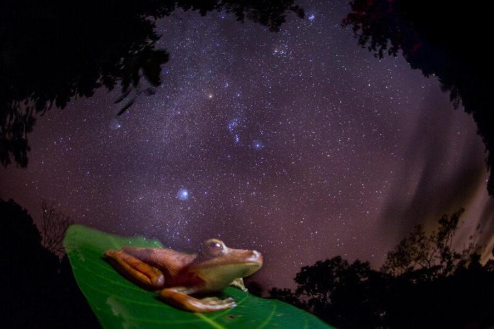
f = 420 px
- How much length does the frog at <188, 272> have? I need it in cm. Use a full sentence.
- At its longest, the frog at <188, 272> measures roughly 5.2cm.
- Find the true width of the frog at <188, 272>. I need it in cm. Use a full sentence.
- The real width of the frog at <188, 272> is roughly 1.9cm.
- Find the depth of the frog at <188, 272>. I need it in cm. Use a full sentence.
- The camera sees the frog at <188, 272> at a depth of 14.8cm.
